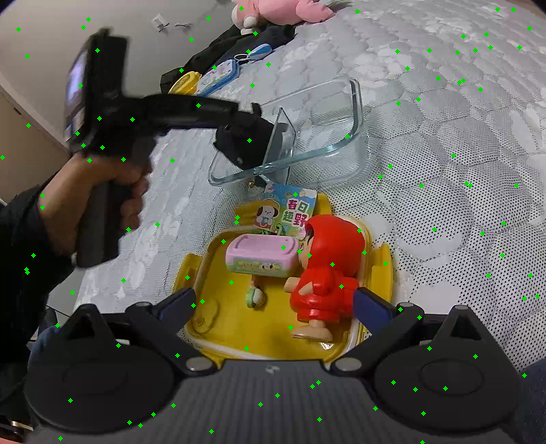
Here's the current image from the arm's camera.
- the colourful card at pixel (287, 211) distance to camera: 24.9cm
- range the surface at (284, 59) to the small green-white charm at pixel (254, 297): 61.2cm
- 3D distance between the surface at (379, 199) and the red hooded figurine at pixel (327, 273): 10.6cm
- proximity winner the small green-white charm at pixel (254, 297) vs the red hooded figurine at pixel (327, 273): the red hooded figurine
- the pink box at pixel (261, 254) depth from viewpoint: 19.2cm
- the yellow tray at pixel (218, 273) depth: 27.2cm
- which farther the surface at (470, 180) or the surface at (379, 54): the surface at (379, 54)
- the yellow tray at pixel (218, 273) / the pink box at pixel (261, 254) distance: 9.9cm
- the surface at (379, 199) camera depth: 22.2cm
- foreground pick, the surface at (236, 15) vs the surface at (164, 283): the surface at (164, 283)
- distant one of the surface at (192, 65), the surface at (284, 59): the surface at (192, 65)
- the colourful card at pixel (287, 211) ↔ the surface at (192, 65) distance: 96.5cm
